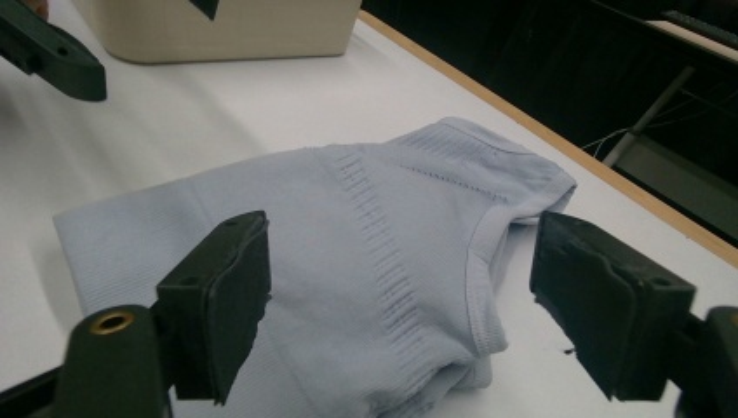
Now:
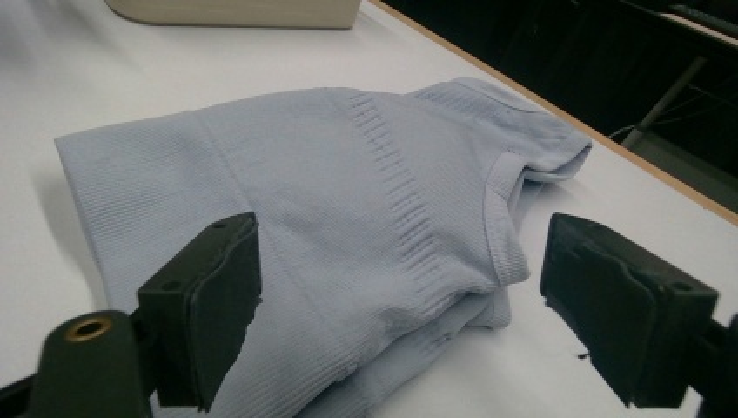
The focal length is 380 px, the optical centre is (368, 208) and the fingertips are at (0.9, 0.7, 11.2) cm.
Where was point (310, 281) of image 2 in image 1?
[299, 359]
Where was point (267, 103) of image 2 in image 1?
[258, 168]
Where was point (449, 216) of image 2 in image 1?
[433, 288]
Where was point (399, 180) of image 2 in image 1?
[385, 249]
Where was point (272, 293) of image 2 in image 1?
[263, 374]
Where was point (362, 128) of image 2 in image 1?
[350, 192]
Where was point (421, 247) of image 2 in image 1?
[405, 320]
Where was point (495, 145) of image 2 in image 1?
[481, 191]
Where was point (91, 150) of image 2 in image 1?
[88, 228]
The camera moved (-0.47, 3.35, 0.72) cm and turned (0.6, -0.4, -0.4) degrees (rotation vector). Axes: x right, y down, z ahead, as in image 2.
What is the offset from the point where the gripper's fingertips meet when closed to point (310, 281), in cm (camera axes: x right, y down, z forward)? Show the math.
Same point in image 1: (299, 359)
Lens distortion: small
Without the rotation = (299, 359) rotated by (-0.6, 0.4, 0.4) degrees = (300, 363)
Disparity in y = 363 − 281 = 82 px
Pixels from centre = 363 − 208 = 155 px
Depth = (focal length × move down − pixels from centre × move ahead) / disparity = (380 × 3.35 − 155 × 0.72) / 82 = (1273 − 111.6) / 82 = 1161.4 / 82 = 14.2 cm
Right of the camera = (x − centre x) × depth / focal length = (310 − 368) × 14.2 / 380 = -2.2 cm
Down from the camera = (y − centre y) × depth / focal length = (281 − 208) × 14.2 / 380 = 2.7 cm
Offset = (right, down, depth) − fingertips = (-2.2, 2.7, 14.2) − (0.9, 0.7, 11.2) = (-3.1, 2.0, 3.0) cm
If I closed now, would that point be between the fingertips? no
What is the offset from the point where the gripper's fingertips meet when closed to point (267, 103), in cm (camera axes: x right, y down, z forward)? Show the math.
Same point in image 1: (258, 168)
Lens distortion: small
Without the rotation = (258, 168) rotated by (-0.6, 0.4, 0.4) degrees = (261, 171)
Disparity in y = 171 − 103 = 68 px
Pixels from centre = 171 − 208 = -37 px
Depth = (focal length × move down − pixels from centre × move ahead) / disparity = (380 × 3.35 − (-37) × 0.72) / 68 = (1273 − (-26.64)) / 68 = 1299.64 / 68 = 19.1 cm
Right of the camera = (x − centre x) × depth / focal length = (267 − 368) × 19.1 / 380 = -5.1 cm
Down from the camera = (y − centre y) × depth / focal length = (103 − 208) × 19.1 / 380 = -5.3 cm
Offset = (right, down, depth) − fingertips = (-5.1, -5.3, 19.1) − (0.9, 0.7, 11.2) = (-6.0, -6.0, 7.9) cm
If I closed now, would that point be between the fingertips? no
